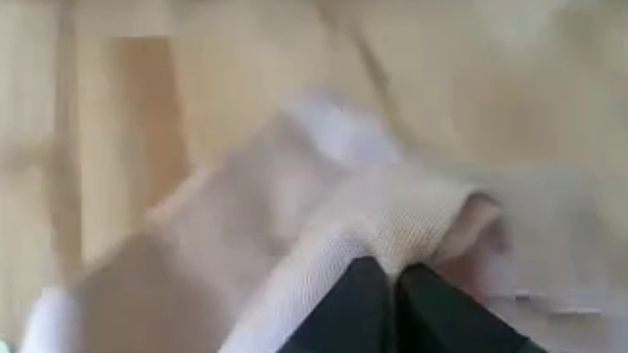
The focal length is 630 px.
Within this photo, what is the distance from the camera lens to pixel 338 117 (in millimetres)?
289

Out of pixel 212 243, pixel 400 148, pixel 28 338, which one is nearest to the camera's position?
pixel 28 338

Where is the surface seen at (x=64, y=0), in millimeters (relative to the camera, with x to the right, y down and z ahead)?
(-122, -86, 310)

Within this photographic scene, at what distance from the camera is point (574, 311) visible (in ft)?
0.813

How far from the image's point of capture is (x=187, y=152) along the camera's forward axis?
0.268 metres

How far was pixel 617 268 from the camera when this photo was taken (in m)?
0.269

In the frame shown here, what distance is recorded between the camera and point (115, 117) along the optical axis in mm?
273

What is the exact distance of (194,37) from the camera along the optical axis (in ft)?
1.013

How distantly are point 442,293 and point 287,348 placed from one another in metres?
0.027

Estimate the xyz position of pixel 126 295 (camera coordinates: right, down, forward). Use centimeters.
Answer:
(-6.5, 4.1, 21.9)

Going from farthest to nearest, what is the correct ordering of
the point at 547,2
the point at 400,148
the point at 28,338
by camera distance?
the point at 547,2 → the point at 400,148 → the point at 28,338

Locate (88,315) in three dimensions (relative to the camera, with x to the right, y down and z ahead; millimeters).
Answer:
(-74, 46, 208)

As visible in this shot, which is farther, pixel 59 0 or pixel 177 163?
pixel 59 0

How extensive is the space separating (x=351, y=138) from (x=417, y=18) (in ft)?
0.347

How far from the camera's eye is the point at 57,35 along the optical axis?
295 millimetres

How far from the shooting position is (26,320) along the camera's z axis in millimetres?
216

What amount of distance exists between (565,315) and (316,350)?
20.5cm

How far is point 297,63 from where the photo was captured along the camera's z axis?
0.311 metres

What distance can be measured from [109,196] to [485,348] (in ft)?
0.674

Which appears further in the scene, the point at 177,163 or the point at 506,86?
the point at 506,86

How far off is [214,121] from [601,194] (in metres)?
0.184

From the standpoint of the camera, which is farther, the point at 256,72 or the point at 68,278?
the point at 256,72

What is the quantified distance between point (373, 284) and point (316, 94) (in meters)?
0.217
